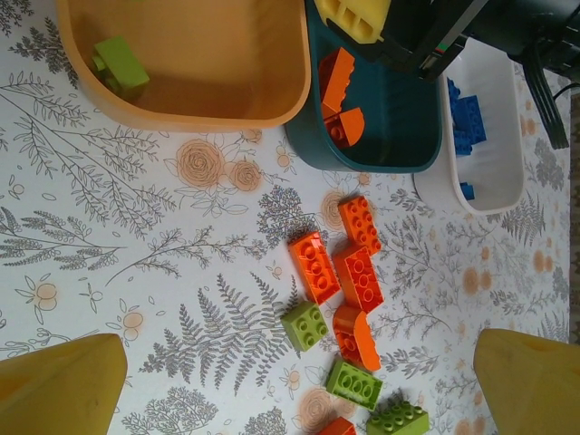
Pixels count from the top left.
Distance between the point at (363, 343) and the point at (254, 108) please
Answer in cm. Answer in JSON.
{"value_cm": 23.9}
Depth reading at the point at (159, 372)? Answer in cm. Answer in JSON.
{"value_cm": 26.2}
If you measured from the camera, how much farther would the point at (313, 68) be than the point at (43, 371)? Answer in cm. Answer in JSON.
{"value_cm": 20.2}
Tell me the distance from the viewpoint to the point at (254, 108). Answer in cm. Answer in JSON.
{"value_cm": 30.8}
